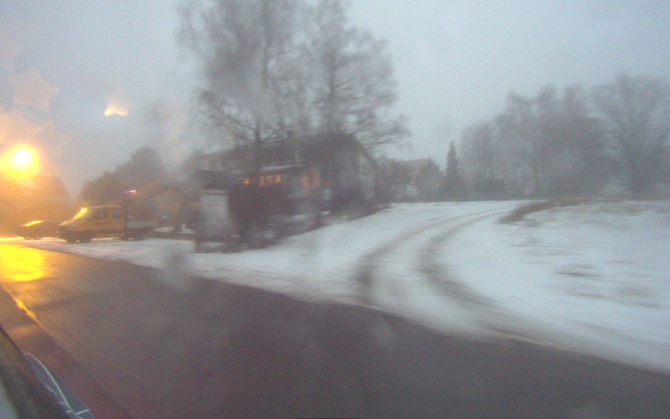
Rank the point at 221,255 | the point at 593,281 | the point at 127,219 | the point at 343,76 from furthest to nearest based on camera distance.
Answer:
the point at 127,219 > the point at 221,255 > the point at 593,281 > the point at 343,76

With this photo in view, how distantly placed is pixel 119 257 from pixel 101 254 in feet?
6.39

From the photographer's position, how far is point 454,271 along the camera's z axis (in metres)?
8.38

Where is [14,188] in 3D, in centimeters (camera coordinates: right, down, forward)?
(-188, -12, 208)

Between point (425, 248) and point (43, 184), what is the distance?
11.4 m

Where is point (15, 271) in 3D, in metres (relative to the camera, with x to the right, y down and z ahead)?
(-9.40, 1.83, 10.41)

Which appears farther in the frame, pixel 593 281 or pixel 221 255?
pixel 221 255

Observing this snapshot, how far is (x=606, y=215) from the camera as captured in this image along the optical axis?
19098 millimetres

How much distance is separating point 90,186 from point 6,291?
139ft

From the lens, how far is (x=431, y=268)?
8629 mm

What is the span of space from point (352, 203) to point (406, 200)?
16.9 m

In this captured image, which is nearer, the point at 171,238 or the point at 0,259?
the point at 0,259

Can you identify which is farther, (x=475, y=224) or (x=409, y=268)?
(x=475, y=224)

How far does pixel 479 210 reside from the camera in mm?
28324

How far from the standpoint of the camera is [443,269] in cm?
862

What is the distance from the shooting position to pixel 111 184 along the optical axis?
43380 mm

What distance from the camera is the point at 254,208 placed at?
13131mm

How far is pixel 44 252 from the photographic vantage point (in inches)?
638

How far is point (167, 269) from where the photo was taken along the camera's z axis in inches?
389

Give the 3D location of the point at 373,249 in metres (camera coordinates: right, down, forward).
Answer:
(1.49, 1.37, 11.89)

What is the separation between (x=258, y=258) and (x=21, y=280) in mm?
5745

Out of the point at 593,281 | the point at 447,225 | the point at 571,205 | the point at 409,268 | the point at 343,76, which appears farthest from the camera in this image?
the point at 571,205

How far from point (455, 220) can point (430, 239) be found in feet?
27.0
